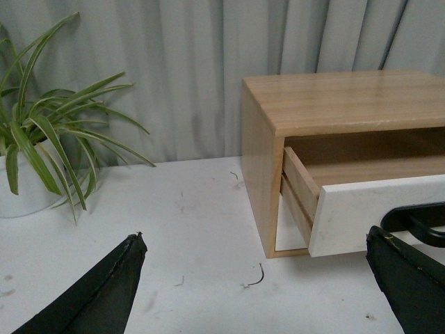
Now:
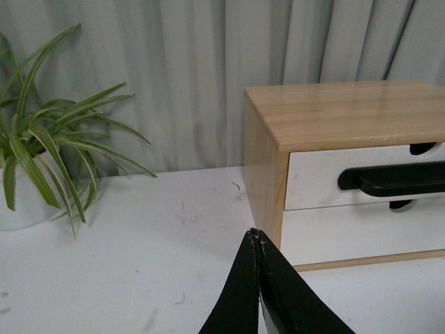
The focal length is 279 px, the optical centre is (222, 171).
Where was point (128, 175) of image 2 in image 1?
[128, 164]
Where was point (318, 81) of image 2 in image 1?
[315, 72]
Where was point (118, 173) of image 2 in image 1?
[118, 163]
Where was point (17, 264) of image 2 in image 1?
[20, 249]
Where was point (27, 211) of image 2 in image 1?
[28, 199]
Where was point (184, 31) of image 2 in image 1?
[183, 21]
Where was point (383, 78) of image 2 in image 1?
[379, 68]
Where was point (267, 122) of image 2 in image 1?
[264, 109]
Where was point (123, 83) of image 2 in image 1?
[122, 73]
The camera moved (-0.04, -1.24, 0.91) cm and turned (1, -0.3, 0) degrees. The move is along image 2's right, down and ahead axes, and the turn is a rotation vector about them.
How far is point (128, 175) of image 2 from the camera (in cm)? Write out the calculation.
Match in image 1: (128, 164)
Lens distortion: small
Corrected for the turn = (128, 164) rotated by (-1, 0.3, 0) degrees = (130, 169)
Shift in y = 169 - 175 = -6 px, too small to triangulate
Depth by eye ≈ 66.0 cm
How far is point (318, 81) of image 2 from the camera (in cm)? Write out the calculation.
Match in image 1: (315, 72)
Lens distortion: small
Corrected for the turn = (315, 72) rotated by (-1, 0.3, 0) degrees = (316, 77)
Shift in y = 77 - 81 = -4 px, too small to triangulate
Depth by eye ≈ 58.8 cm
